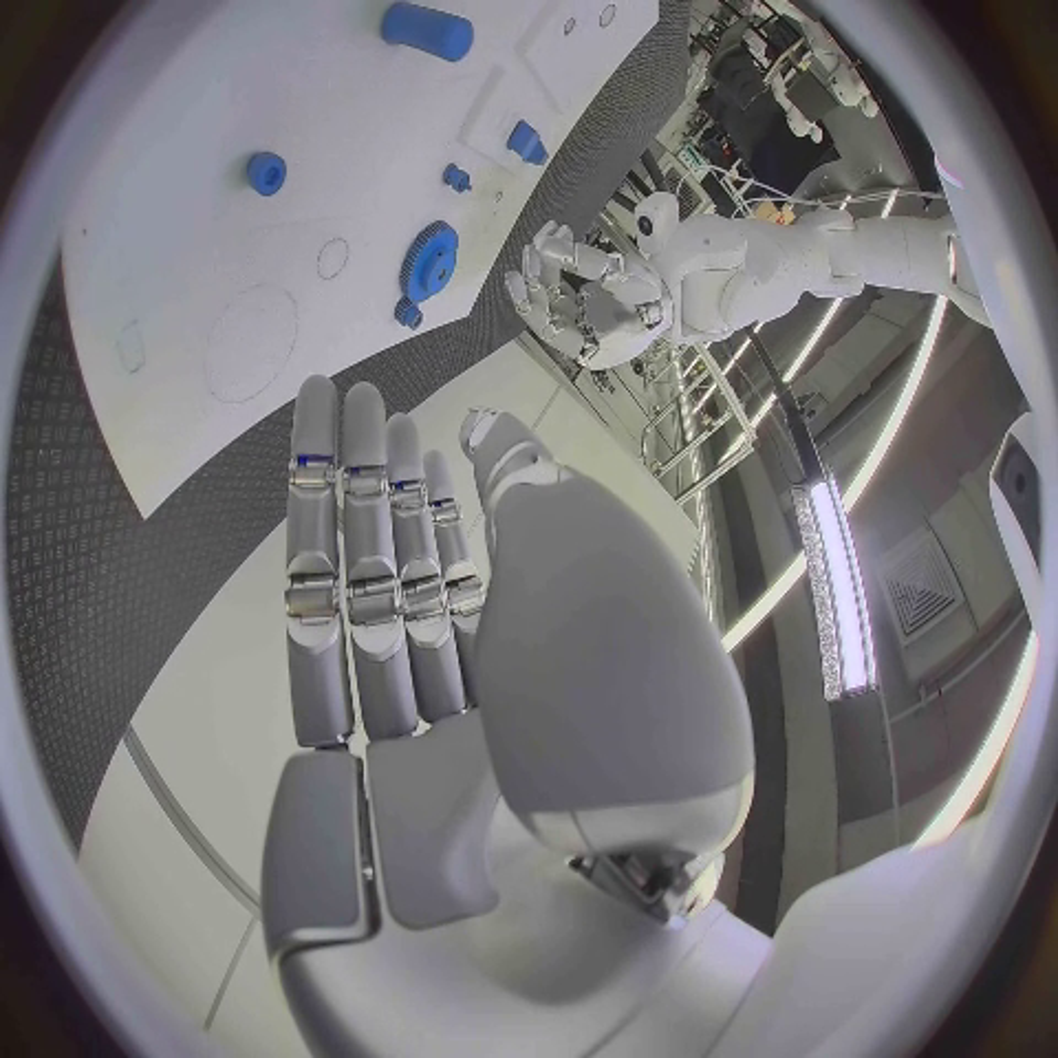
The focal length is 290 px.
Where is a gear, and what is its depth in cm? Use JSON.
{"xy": [433, 256], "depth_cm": 19.3}
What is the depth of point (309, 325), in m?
0.149
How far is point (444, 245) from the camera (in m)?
0.193
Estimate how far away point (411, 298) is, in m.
0.210
